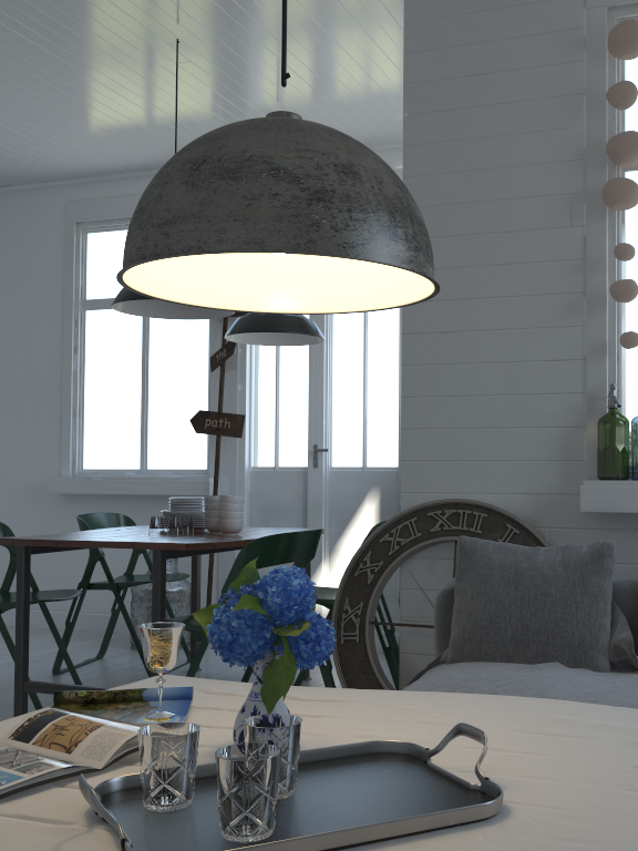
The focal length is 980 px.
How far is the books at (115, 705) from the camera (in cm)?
210.1
